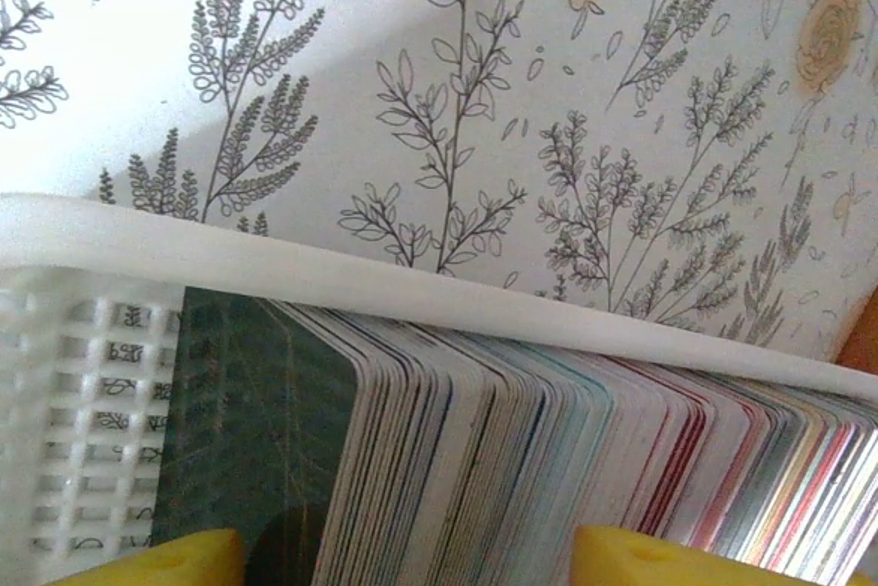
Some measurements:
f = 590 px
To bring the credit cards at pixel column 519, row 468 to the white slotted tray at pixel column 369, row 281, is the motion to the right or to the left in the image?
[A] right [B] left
B
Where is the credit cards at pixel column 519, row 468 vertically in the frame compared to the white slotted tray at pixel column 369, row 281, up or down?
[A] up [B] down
B
